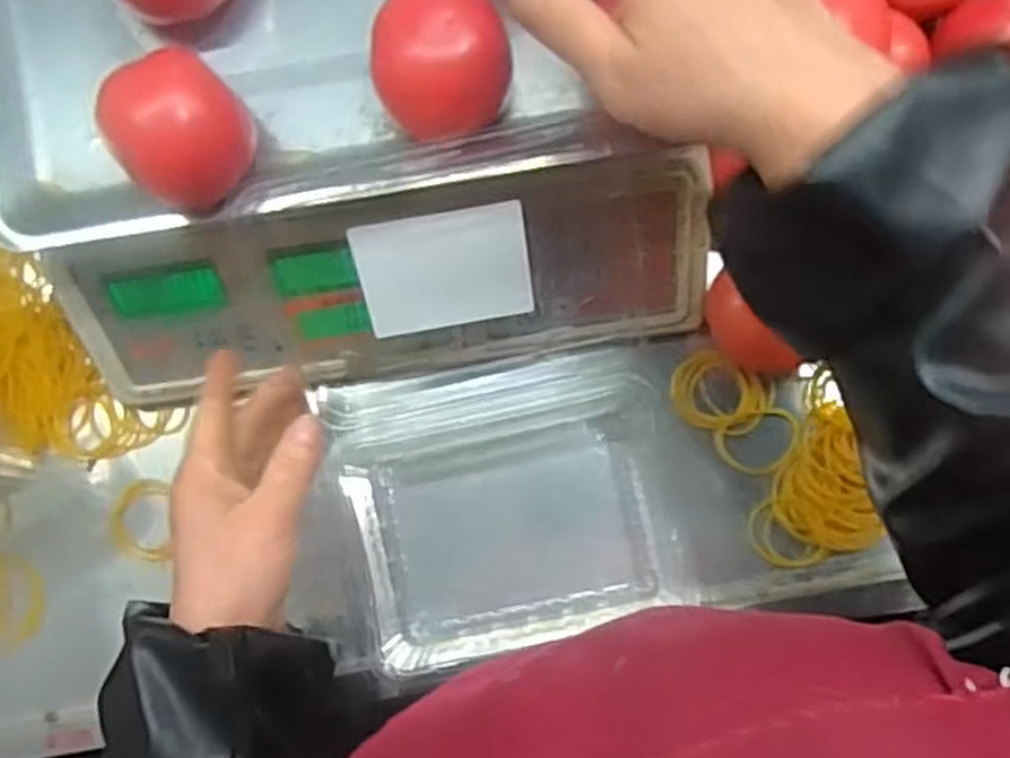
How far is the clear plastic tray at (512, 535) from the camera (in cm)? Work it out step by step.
Opposite edges: (293, 597), (684, 597)
Actual size: about 21.9 cm
Apparent size = 684 - 293 = 391 px
Focal length: about 890 px
Depth = focal length * actual size / apparent size = 890 * 21.9 / 391 = 49.8 cm
